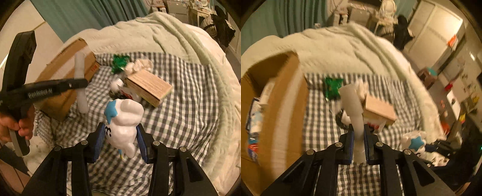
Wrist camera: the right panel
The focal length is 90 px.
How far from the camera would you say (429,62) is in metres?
1.548

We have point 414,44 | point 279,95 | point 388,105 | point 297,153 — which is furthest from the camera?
point 414,44

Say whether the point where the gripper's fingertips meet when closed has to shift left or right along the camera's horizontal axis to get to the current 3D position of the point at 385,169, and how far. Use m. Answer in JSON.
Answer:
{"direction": "right", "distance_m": 0.019}

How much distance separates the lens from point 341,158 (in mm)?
69

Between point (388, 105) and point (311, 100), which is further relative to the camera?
point (388, 105)

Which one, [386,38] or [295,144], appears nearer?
[295,144]

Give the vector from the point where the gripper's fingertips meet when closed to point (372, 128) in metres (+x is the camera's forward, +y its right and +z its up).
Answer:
(0.111, 0.040, -0.035)

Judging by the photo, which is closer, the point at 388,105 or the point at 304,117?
the point at 304,117

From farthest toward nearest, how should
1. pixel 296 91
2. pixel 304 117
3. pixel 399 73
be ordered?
pixel 399 73 > pixel 304 117 > pixel 296 91

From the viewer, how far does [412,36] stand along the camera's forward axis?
1.206 meters

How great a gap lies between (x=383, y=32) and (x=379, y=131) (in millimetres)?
1812

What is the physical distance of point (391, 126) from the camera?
27.2cm

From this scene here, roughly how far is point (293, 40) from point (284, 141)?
1.922 ft

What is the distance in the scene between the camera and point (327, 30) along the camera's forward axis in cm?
49.5

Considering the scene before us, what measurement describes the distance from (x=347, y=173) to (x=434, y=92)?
2283mm

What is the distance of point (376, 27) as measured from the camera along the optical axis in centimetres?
150.0

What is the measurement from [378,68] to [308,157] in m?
0.405

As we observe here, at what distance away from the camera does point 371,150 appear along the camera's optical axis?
0.077 m

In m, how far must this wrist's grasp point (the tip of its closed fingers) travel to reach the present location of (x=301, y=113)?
0.130

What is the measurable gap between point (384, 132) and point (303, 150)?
0.729 feet

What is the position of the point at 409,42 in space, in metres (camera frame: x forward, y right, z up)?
(1.891, 1.436, 1.692)

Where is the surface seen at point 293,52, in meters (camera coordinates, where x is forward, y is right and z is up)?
(0.137, -0.132, 0.103)

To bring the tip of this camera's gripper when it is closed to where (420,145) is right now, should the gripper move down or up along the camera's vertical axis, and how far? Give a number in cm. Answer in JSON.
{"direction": "down", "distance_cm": 3.9}

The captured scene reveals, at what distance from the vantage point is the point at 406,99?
375mm

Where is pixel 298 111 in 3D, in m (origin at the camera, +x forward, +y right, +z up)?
(0.159, -0.120, -0.018)

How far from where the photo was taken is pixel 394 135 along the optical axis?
0.821ft

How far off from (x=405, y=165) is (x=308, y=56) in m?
0.421
